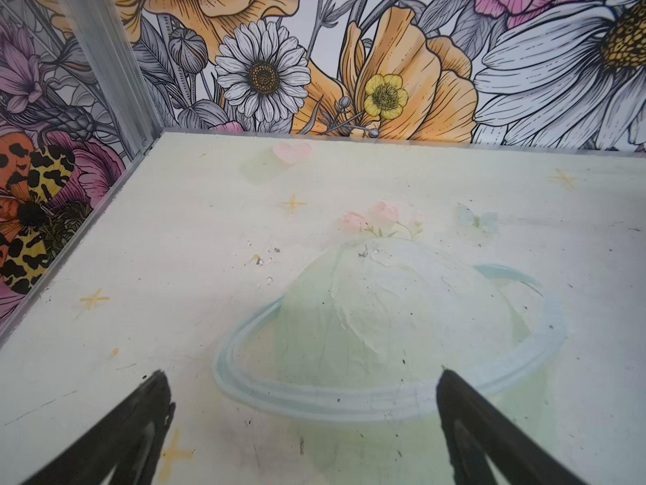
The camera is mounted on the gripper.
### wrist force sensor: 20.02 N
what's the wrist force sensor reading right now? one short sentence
the wrist force sensor reads 20.02 N.

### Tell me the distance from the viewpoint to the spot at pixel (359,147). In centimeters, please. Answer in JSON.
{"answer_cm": 37.9}

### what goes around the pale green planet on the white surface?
a light blue ring goes around it.

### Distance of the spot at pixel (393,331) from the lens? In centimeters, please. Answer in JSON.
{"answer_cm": 22.4}

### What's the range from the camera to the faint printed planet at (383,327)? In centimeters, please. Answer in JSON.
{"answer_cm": 22.5}

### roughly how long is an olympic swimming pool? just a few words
50 metres long

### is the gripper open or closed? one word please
open

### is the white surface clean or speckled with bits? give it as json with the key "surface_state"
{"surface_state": "speckled with bits"}

